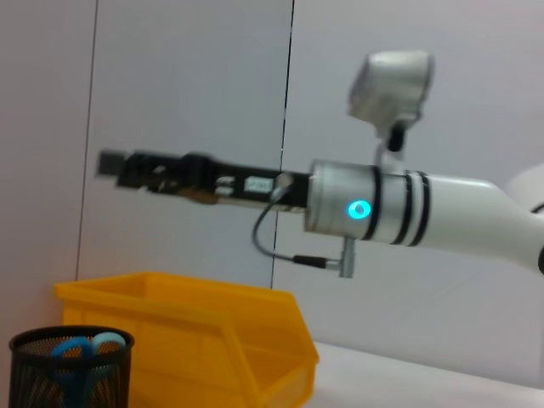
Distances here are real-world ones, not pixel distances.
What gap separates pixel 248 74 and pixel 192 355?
1.540ft

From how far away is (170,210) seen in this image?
2.097ft

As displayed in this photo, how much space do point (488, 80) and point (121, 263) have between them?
1.799 feet

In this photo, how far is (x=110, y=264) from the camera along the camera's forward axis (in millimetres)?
559

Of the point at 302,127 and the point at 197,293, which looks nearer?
the point at 197,293

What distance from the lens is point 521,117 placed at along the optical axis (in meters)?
0.71

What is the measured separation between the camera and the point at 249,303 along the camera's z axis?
54.4 cm

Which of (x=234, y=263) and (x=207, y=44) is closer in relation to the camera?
(x=207, y=44)

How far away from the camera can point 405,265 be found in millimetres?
776

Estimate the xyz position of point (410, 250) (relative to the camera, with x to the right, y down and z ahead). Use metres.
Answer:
(0.215, 0.066, 0.773)

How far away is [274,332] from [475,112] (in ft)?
1.44

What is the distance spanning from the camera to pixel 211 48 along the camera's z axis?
68.5 centimetres

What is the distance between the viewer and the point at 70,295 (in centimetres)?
47.1

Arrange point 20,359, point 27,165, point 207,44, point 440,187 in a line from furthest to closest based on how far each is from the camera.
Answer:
point 207,44, point 27,165, point 440,187, point 20,359

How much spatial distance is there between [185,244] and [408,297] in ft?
1.12

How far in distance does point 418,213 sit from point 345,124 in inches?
17.64

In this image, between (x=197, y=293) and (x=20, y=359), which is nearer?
(x=20, y=359)

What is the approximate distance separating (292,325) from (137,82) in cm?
31.2

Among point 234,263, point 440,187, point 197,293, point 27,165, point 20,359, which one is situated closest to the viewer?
point 20,359

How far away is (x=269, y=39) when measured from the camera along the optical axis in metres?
0.81

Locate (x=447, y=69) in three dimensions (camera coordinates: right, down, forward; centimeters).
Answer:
(26.1, -19.8, 75.2)

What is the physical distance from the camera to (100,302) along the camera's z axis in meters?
0.46

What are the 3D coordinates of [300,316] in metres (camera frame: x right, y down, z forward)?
(0.035, 0.112, 0.523)
